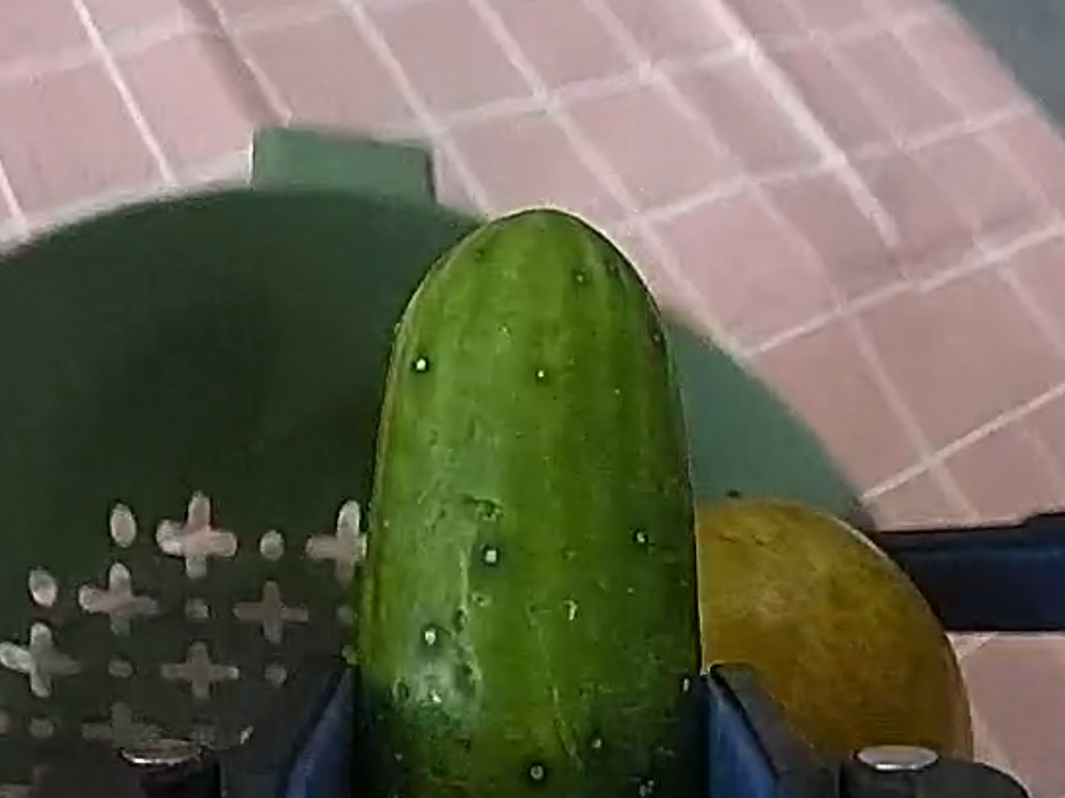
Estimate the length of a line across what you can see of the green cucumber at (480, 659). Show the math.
Real size ≈ 3.4 cm
Opposite edges: (354, 662), (699, 654)
Size in the image = √((699 − 354)² + (662 − 654)²) = 345 px
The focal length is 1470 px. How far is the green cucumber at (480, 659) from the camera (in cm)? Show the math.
Distance = focal length × real size ÷ size in the image = 1470 × 3.4 ÷ 345 = 14.5 cm
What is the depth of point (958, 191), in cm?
44.1
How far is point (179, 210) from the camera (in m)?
0.233
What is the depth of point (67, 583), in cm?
26.5
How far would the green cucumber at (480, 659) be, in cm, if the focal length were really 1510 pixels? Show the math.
Distance = focal length × real size ÷ size in the image = 1510 × 3.4 ÷ 345 = 14.9 cm
